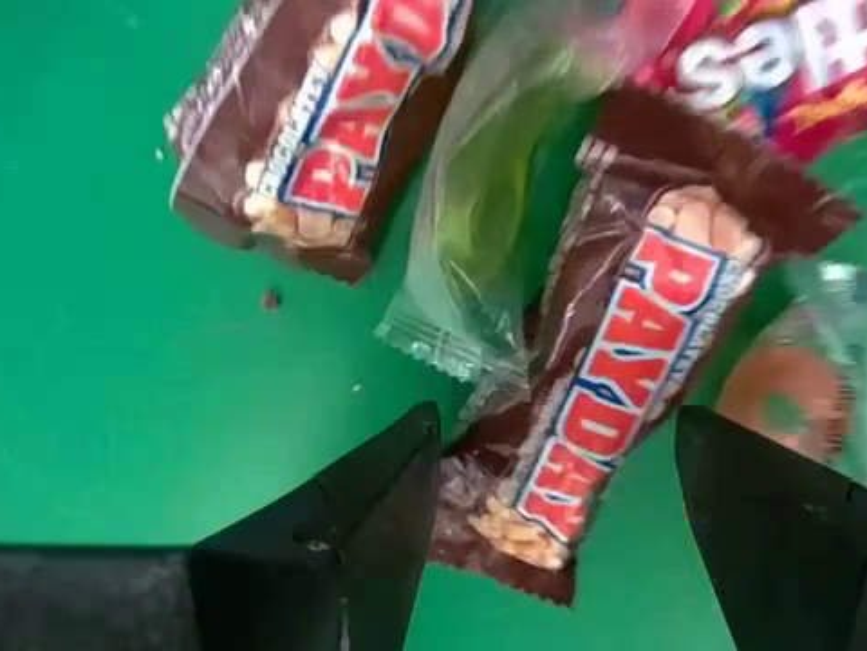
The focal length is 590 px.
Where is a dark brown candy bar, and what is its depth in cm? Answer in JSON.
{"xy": [699, 207], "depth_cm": 9.3}
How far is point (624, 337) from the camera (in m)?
0.10
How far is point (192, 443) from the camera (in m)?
0.13
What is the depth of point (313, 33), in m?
0.08
